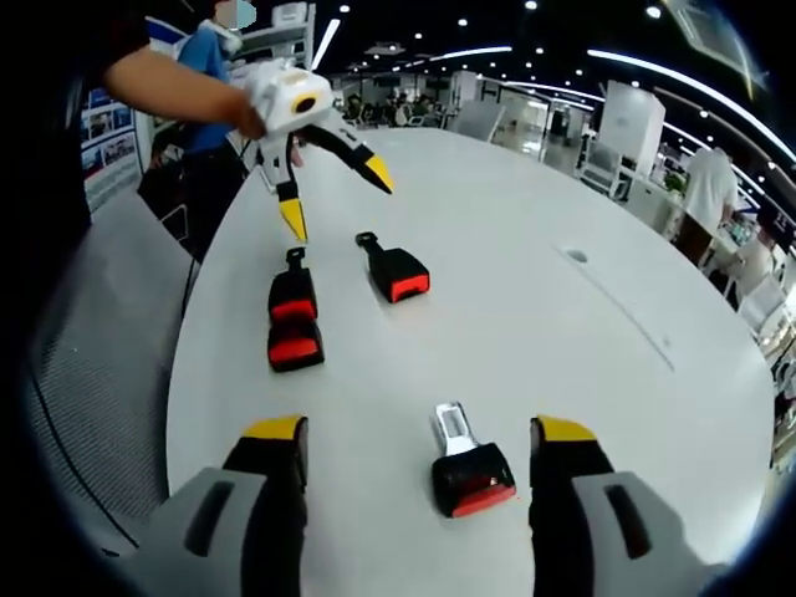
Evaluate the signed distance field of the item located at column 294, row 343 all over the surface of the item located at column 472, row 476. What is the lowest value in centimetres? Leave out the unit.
10
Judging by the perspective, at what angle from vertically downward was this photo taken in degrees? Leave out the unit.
47
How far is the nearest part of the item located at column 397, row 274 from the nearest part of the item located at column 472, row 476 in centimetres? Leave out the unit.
12
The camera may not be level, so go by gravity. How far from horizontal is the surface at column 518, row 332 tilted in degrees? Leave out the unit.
0
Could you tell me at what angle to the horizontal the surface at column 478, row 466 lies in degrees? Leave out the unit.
12
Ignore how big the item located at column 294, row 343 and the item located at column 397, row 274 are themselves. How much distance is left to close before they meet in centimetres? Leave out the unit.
8
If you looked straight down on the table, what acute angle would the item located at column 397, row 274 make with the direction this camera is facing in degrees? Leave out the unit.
31
